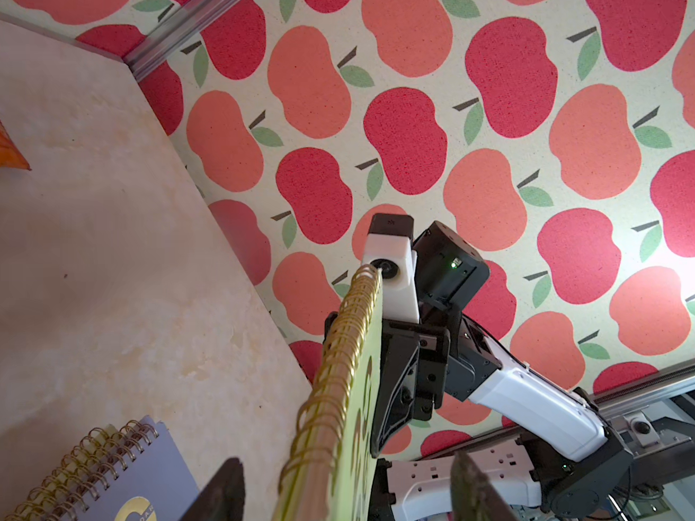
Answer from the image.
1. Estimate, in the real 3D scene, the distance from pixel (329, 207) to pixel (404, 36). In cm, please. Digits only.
31.7
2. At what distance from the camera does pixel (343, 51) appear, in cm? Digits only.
65.9
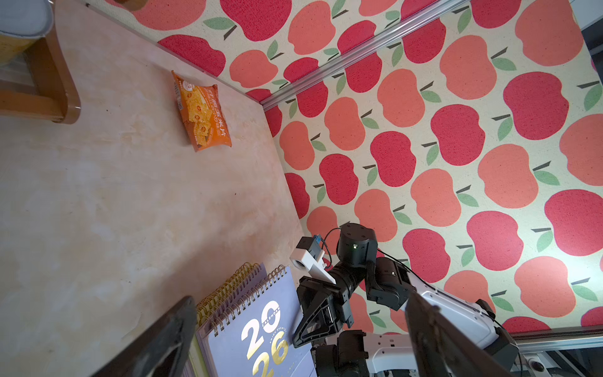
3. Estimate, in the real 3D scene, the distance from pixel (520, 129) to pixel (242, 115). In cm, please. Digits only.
83.8
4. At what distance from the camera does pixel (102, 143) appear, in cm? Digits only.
26.4
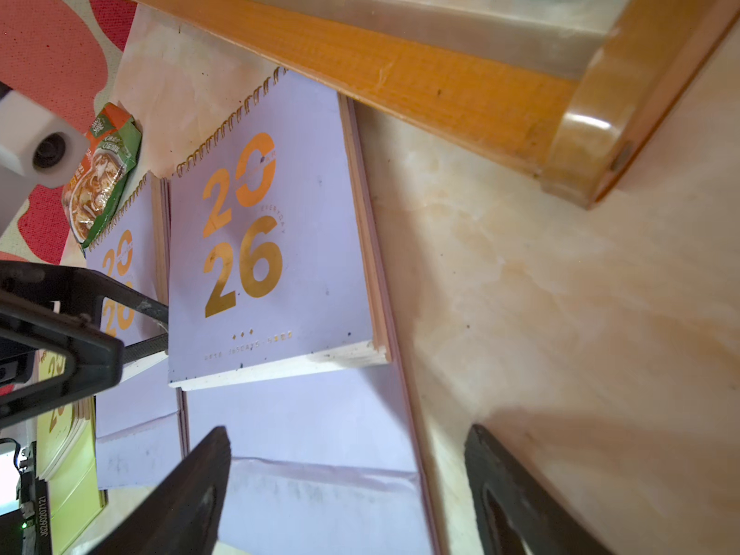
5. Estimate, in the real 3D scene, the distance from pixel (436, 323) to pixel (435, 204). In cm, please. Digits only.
4.1
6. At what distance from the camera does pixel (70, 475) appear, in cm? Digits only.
30.0
